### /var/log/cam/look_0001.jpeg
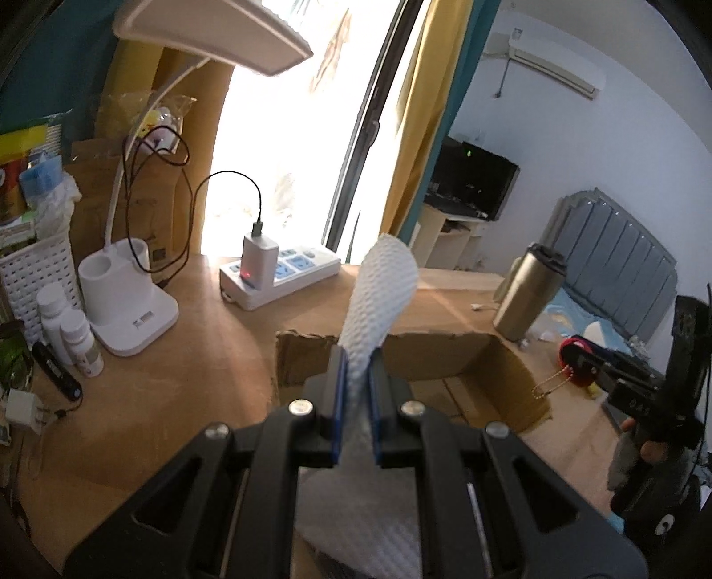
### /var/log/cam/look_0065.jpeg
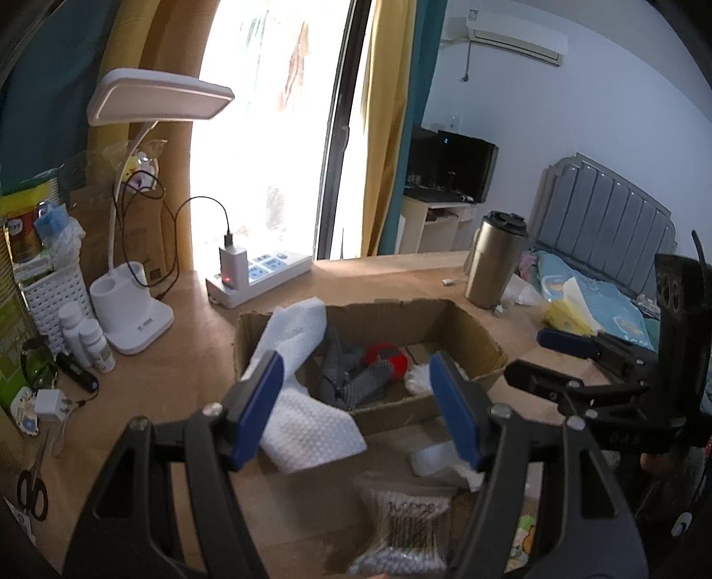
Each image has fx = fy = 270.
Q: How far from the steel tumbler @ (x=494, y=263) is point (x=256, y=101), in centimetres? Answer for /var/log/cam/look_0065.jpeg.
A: That's roughly 140.5 centimeters.
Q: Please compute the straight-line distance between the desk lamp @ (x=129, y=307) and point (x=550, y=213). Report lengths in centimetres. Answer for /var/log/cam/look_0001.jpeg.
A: Just about 236.9 centimeters.
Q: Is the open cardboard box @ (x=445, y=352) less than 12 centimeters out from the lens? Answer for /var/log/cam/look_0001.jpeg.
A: No.
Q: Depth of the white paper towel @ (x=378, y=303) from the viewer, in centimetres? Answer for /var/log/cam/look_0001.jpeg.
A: I'd say 13.2 centimeters.
